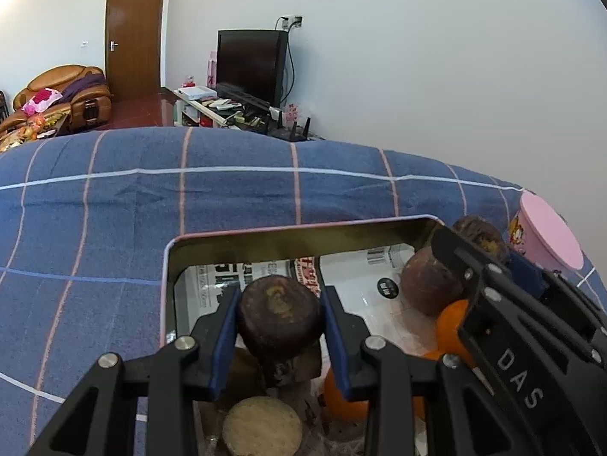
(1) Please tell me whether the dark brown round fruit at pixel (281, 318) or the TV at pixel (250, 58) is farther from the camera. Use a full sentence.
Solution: Of the two, the dark brown round fruit at pixel (281, 318) and the TV at pixel (250, 58), the farther is the TV.
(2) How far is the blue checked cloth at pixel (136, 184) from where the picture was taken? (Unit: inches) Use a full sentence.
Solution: In camera coordinates, the blue checked cloth at pixel (136, 184) has a depth of 7.2 in.
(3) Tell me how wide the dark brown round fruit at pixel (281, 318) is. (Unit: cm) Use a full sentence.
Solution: For the dark brown round fruit at pixel (281, 318), the width is 3.4 cm.
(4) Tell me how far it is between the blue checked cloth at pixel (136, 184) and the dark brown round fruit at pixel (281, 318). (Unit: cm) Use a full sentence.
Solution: The distance from the blue checked cloth at pixel (136, 184) to the dark brown round fruit at pixel (281, 318) is 15.8 cm.
